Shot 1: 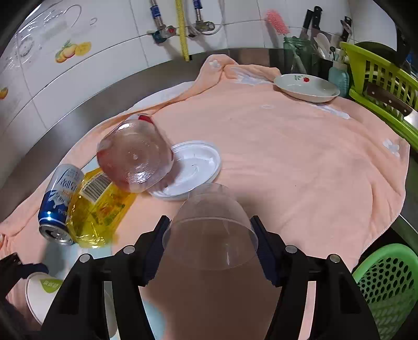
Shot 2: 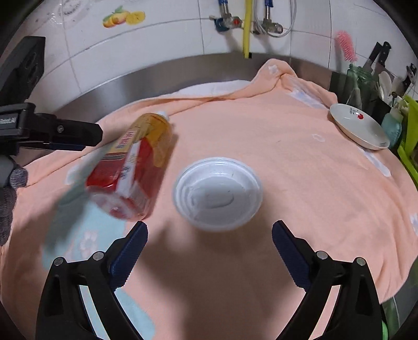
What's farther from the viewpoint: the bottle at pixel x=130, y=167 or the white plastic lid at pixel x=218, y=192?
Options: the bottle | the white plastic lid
the white plastic lid
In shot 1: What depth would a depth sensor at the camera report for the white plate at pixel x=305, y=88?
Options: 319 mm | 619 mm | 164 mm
319 mm
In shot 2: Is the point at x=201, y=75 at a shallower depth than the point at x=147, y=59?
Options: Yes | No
No
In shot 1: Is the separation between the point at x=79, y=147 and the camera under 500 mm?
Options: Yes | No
Yes
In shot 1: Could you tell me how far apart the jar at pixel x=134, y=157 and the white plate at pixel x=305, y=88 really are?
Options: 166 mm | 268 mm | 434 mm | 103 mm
434 mm
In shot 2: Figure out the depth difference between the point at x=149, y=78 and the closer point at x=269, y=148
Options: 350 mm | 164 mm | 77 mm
77 mm
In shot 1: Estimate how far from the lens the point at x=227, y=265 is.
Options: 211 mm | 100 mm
100 mm
